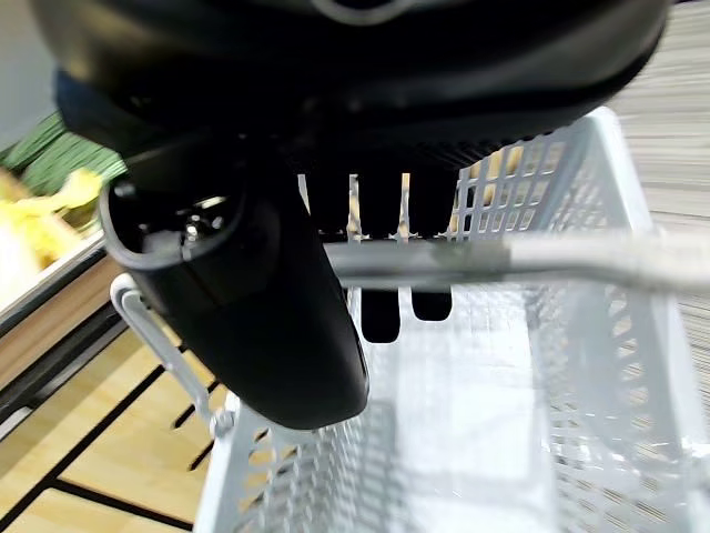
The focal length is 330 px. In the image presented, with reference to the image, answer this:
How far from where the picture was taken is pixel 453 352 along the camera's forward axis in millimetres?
379

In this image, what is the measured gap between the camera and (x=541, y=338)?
0.351 metres

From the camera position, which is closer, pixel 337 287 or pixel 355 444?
pixel 337 287

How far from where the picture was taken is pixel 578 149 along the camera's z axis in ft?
0.856

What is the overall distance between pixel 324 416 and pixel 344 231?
0.225 feet

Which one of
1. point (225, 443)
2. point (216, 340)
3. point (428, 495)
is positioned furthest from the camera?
point (428, 495)

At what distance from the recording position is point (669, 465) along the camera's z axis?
0.166 meters

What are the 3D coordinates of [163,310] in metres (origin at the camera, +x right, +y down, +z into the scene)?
(-0.032, 0.006, 0.057)

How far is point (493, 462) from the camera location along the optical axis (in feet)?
1.052

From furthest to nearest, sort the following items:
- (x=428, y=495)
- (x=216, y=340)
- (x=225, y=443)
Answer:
(x=428, y=495) → (x=225, y=443) → (x=216, y=340)

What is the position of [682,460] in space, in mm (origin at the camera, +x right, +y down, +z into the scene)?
(156, 88, 156)

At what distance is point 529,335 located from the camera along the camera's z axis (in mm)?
366

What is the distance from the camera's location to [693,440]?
15.5 cm

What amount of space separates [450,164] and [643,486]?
0.742 feet

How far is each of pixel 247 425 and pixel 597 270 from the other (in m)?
0.226

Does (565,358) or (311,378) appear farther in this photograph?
(565,358)

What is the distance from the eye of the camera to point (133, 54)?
0.044 metres

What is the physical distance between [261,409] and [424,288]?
0.224 ft

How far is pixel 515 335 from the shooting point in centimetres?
37.0

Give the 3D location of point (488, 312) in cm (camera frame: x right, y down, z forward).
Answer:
(15.7, 4.2, 39.0)

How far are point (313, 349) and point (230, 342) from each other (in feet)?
0.053

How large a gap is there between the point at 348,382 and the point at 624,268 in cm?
9.9

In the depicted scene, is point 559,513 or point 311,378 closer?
point 311,378
